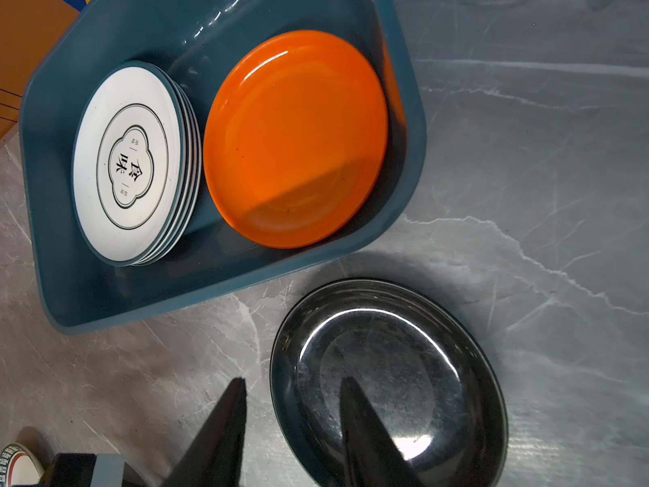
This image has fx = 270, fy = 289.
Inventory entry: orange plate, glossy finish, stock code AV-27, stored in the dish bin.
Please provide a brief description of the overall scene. A blue-green bin holds a stack of white plates with dark rims and an orange plate. A shiny dark dish rests outside the bin on a grey surface with pale veins. Two dark gripper fingers extend into view from the bottom edge.
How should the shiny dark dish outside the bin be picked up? Grip it gently by its rim.
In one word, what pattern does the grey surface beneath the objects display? Marbled
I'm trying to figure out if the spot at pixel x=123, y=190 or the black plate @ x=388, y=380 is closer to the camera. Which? the black plate @ x=388, y=380
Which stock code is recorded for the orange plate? AV-27
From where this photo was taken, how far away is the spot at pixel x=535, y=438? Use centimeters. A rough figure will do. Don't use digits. eighteen centimetres
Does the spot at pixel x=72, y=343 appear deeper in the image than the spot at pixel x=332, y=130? yes
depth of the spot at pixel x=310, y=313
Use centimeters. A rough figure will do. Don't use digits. twenty-one centimetres
